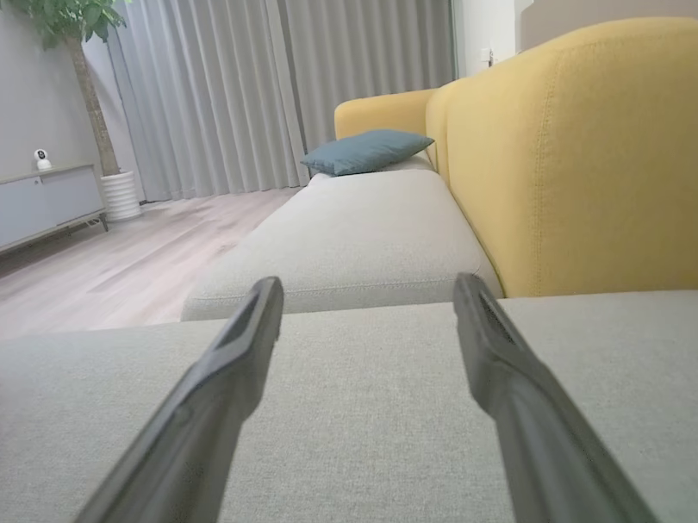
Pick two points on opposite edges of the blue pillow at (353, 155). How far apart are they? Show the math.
Real span ≈ 51.4 cm
Opposite edges: (311, 167), (424, 136)
Apparent span = √((424 - 311)² + (167 - 136)²) = 117 px
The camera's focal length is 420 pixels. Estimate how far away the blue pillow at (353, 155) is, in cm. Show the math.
Distance from the camera = focal length × real span / apparent span = 420 × 51.4 / 117 = 184.5 cm
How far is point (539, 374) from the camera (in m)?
0.079
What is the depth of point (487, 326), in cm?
9.2
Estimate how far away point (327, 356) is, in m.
0.407
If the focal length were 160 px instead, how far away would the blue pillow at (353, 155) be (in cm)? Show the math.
Distance from the camera = focal length × real span / apparent span = 160 × 51.4 / 117 = 70.3 cm
